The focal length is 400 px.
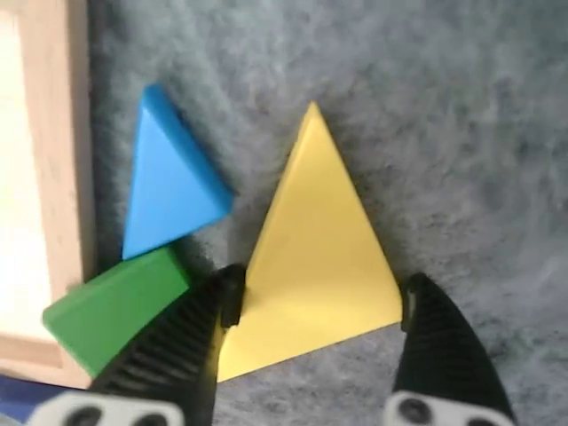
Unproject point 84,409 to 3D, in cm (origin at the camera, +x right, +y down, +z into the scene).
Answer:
(-3.5, 3.6, 7.2)

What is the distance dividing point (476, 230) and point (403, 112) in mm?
38

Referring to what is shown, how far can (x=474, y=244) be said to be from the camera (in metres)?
0.106

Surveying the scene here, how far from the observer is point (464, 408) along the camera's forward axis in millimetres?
74

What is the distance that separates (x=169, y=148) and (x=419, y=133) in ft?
0.186

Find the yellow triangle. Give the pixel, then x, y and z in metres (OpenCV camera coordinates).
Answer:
[311, 257], at (0.008, 0.013, 0.108)

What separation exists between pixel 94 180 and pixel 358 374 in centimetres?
10.3

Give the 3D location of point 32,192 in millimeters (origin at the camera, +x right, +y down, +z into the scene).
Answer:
(-65, -4, 106)

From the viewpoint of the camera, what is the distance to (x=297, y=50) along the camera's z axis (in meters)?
0.083

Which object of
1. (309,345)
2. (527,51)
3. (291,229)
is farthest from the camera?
(309,345)

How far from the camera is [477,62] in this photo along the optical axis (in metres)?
0.082

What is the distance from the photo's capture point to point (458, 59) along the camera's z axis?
3.23 inches

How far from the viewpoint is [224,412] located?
0.509 ft

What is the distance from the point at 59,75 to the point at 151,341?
0.059 meters

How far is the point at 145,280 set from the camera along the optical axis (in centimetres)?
11.2

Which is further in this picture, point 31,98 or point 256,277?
point 256,277

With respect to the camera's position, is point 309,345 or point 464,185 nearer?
point 464,185

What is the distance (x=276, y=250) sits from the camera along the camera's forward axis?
107 millimetres
